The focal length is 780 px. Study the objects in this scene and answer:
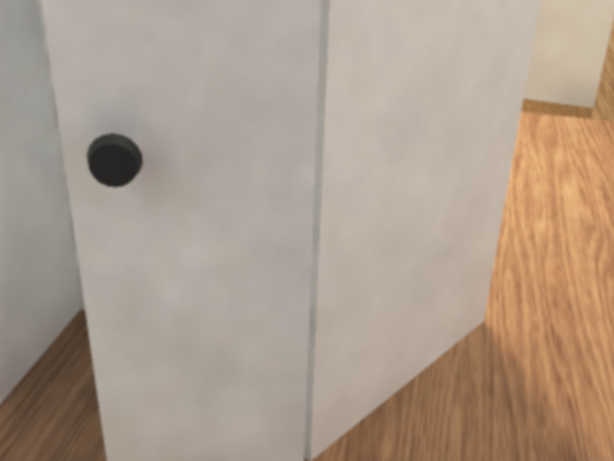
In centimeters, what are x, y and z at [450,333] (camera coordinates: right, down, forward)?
(12.7, 9.0, 68.3)

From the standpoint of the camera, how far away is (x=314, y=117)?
43.1cm

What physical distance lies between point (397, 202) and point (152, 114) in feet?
0.61

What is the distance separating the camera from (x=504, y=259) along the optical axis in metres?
0.83

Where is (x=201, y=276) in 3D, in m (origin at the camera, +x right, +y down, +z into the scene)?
(-0.063, 0.028, 0.472)

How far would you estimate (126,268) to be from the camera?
465 millimetres

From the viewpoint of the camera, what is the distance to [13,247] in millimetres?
604

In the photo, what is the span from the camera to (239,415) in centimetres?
52.9

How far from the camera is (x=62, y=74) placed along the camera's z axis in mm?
406

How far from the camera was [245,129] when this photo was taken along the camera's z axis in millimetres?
430

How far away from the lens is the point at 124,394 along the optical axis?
1.672ft

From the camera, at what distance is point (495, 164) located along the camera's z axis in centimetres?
63.0

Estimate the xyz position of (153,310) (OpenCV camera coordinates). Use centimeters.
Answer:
(-9.3, 4.9, 48.1)
